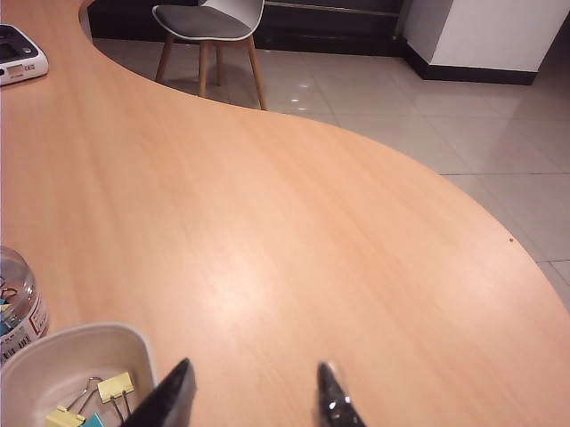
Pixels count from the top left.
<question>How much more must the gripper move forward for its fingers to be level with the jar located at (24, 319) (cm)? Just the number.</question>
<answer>18.0</answer>
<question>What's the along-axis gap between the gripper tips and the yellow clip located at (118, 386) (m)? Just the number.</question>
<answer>0.151</answer>
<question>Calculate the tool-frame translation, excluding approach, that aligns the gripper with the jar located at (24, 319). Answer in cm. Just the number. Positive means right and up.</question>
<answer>(-22.1, -17.7)</answer>
